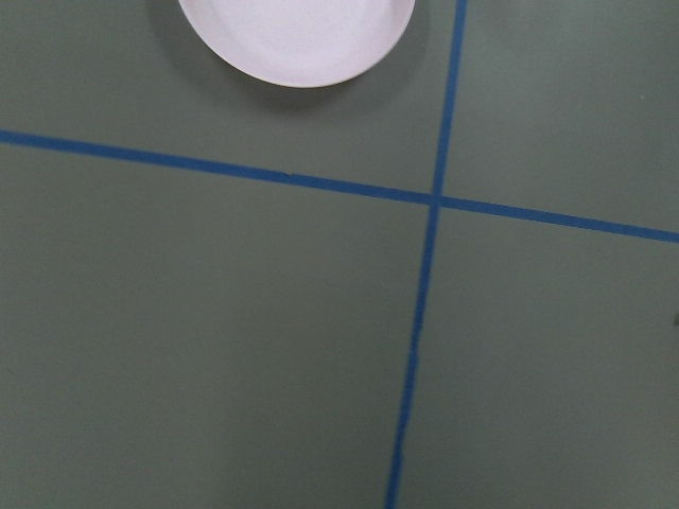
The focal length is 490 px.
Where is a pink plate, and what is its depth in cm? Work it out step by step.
Pixel: (291, 42)
Edges: (206, 43), (396, 43)
Span in pixels = 396 - 206 = 190 px
Actual span ≈ 14.7 cm
Depth = focal length × actual span / span in pixels = 490 × 14.7 / 190 = 37.9 cm
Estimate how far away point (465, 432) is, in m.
0.447
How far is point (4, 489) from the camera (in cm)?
37.2
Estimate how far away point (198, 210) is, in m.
0.390
